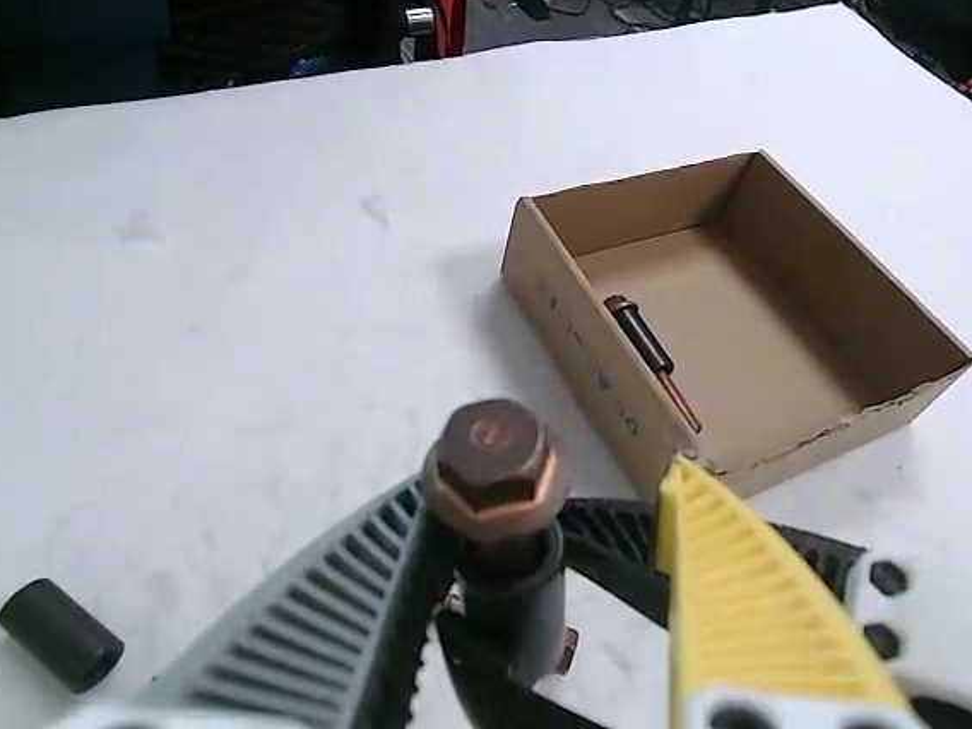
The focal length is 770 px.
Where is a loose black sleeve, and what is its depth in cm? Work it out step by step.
Location: (62, 635)
Edges: (16, 593), (106, 674)
Apparent span = √((106 - 16)² + (674 - 593)²) = 121 px
Real span ≈ 3.8 cm
Depth = focal length × real span / apparent span = 770 × 3.8 / 121 = 24.2 cm
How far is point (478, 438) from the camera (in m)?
0.12
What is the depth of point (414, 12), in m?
0.76
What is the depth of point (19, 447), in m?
0.29
